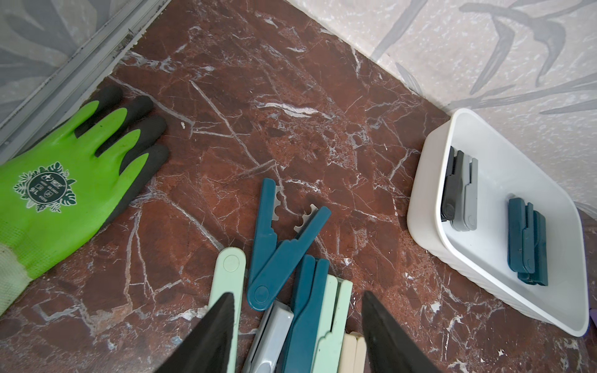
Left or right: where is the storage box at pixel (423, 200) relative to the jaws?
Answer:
Right.
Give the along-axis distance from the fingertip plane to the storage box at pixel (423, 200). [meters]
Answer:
About 0.210 meters.
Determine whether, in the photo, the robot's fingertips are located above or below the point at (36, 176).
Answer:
Below.
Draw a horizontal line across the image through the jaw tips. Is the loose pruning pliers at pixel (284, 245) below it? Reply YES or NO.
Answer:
NO.
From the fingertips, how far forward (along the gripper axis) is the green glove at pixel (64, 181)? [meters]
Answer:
About 0.117 meters.
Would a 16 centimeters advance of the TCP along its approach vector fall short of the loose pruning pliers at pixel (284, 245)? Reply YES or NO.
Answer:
NO.
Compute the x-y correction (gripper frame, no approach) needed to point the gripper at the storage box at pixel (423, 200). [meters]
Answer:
Right 0.191 meters / down 0.074 meters.
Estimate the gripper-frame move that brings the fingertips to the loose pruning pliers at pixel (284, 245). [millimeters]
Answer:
Left 15 millimeters / down 83 millimeters / forward 129 millimeters.
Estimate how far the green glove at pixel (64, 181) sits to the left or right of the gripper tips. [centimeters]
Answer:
Left 22.1 centimeters.
